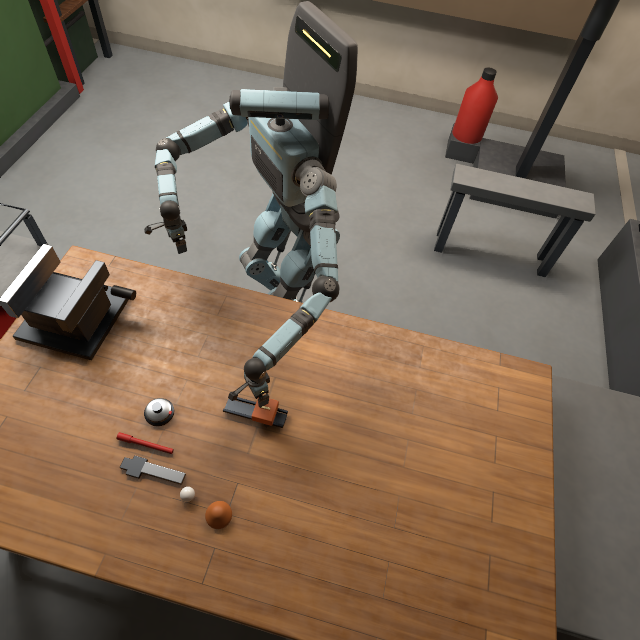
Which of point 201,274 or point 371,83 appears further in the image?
point 371,83

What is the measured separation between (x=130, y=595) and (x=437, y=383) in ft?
5.60

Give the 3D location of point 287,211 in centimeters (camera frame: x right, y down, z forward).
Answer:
(-15.3, -51.2, 233.5)

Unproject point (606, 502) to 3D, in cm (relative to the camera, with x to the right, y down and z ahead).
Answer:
(115.5, 73.5, 199.3)

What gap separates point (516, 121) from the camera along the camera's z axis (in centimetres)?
456.7

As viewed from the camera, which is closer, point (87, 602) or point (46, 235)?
point (87, 602)

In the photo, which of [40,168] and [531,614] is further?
[40,168]

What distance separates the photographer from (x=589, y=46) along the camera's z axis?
10.122 feet

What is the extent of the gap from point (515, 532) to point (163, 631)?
1601 millimetres

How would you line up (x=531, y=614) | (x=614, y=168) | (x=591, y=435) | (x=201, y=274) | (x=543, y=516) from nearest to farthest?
(x=531, y=614) < (x=543, y=516) < (x=591, y=435) < (x=201, y=274) < (x=614, y=168)

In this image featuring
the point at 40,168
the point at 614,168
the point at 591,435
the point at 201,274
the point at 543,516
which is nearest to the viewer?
the point at 543,516

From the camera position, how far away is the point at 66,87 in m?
4.28

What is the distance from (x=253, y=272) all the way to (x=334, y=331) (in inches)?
32.46

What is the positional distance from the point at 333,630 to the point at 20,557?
5.488 feet

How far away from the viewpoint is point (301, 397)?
1963mm

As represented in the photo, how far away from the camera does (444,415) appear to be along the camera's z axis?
196.3 cm

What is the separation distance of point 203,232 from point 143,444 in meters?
2.12

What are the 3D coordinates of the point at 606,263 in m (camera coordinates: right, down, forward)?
(2.059, -0.406, 3.554)

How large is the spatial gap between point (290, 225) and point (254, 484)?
4.024 ft

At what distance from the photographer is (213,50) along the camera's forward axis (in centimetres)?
477.2

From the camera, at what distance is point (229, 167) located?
13.194ft

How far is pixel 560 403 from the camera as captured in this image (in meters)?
2.23

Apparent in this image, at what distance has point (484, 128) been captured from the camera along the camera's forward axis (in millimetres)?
4052
